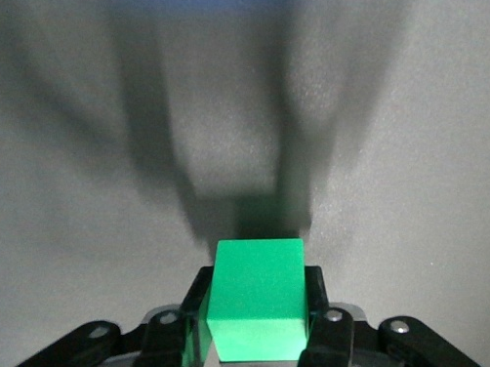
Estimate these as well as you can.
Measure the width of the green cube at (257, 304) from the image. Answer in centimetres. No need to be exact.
approx. 3 cm

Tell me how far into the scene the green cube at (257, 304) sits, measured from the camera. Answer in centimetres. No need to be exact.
approx. 13 cm

